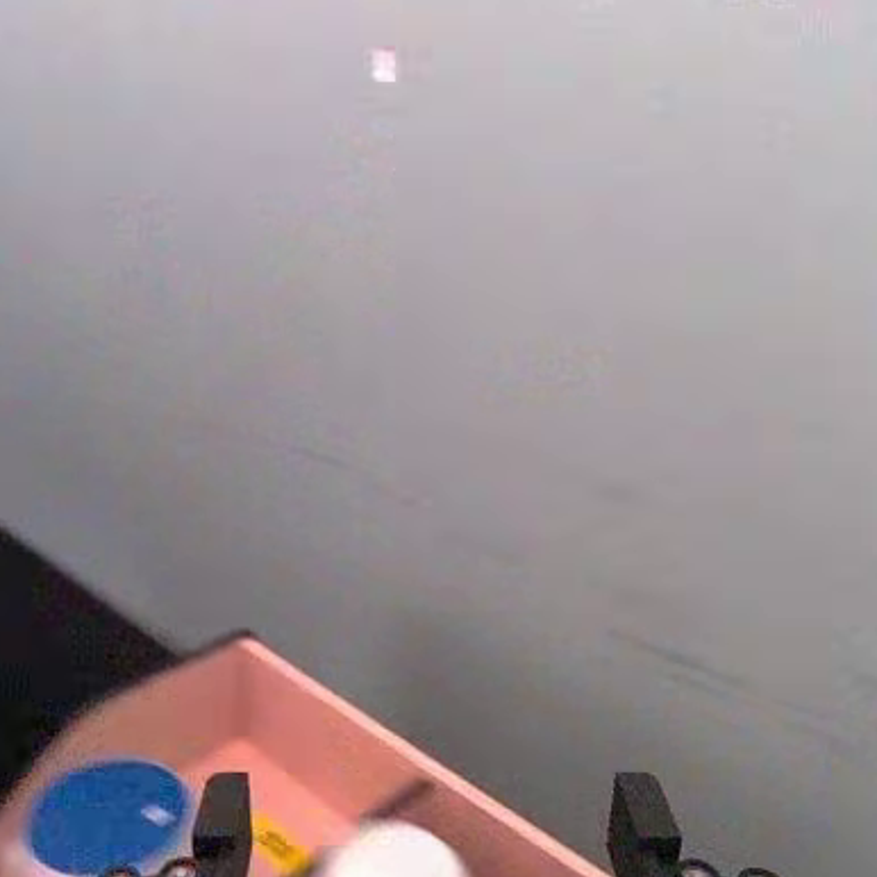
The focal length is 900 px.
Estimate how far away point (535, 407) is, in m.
0.359
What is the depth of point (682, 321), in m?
0.308
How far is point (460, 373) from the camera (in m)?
0.379
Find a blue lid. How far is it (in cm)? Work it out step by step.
Position in the image: (110, 814)
Edge pixels: (28, 836), (188, 798)
Size in the image = sqrt((188 - 28)**2 + (836 - 798)**2) = 164 px
Real size ~ 4.9 cm
Distance = focal length * real size / size in the image = 900 * 4.9 / 164 = 26.9 cm
